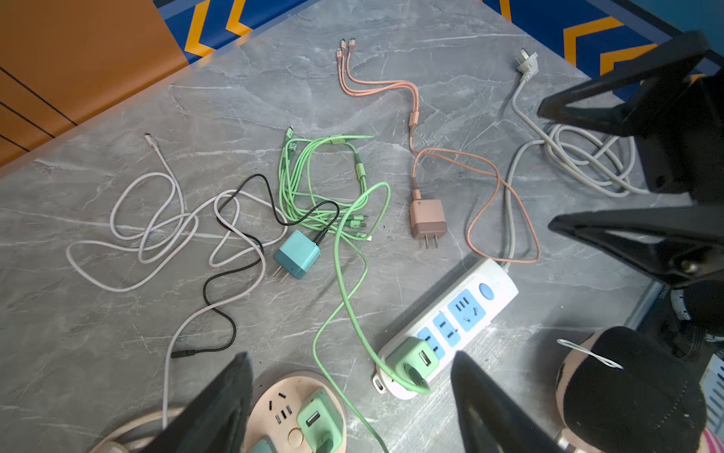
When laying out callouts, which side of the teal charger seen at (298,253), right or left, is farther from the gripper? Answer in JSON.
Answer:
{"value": "left"}
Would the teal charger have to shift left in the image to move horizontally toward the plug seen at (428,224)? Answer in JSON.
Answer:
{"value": "no"}
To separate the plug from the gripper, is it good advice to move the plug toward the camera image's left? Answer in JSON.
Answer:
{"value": "no"}
